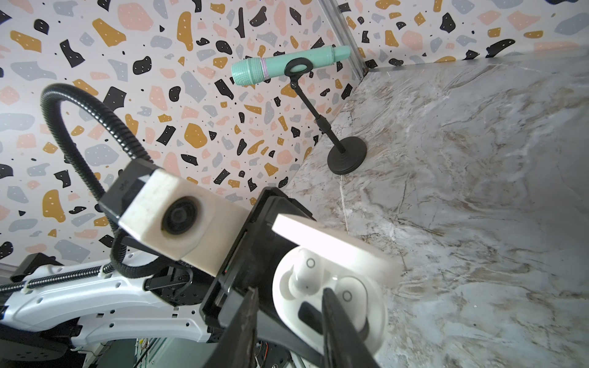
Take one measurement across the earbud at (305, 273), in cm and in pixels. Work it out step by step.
Physical size ≈ 1.6 cm
Endpoints: (293, 270), (322, 279)
Size in the image = √((322 - 293)² + (279 - 270)²) = 30 px
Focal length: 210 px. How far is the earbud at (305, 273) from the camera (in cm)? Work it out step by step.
Distance from the camera = focal length × physical size / size in the image = 210 × 1.6 / 30 = 11.2 cm
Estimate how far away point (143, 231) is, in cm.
8.8
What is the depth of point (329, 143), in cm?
66.3
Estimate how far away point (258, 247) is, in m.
0.144
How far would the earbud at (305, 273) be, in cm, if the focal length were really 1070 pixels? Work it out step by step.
Distance from the camera = focal length × physical size / size in the image = 1070 × 1.6 / 30 = 57.1 cm
